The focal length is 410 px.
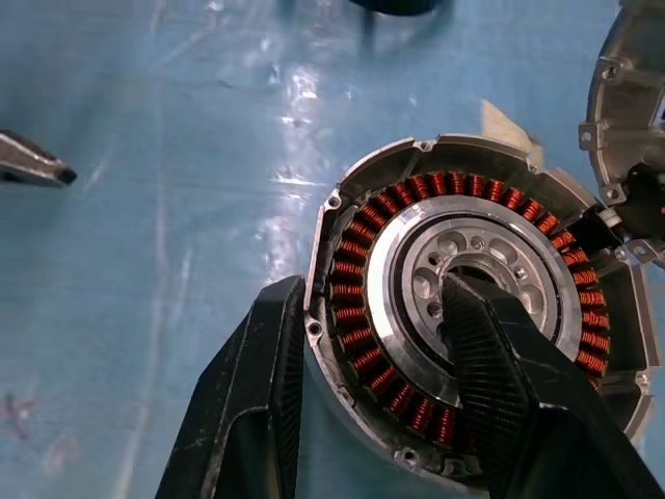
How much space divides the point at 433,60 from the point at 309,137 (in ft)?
0.228

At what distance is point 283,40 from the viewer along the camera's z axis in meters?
0.176

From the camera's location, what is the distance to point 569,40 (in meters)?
0.191

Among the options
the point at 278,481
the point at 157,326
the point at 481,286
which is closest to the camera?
the point at 278,481

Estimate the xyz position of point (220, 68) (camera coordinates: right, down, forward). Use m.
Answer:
(-0.044, -0.075, 0.168)

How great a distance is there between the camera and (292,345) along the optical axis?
0.075 m

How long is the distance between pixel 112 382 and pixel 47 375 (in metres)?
0.019

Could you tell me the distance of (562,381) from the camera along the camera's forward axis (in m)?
0.061

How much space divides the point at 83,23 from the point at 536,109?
19.6 centimetres

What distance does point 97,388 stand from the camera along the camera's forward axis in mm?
120

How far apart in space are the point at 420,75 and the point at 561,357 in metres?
0.143

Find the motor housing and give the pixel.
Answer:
(468, 271)

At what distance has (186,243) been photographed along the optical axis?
0.454 feet

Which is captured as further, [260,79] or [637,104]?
[260,79]

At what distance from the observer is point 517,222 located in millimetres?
108

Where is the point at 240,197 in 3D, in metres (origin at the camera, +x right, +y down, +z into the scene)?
(-0.031, -0.019, 0.147)

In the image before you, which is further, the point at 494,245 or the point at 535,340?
the point at 494,245

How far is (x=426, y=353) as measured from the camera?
0.312ft
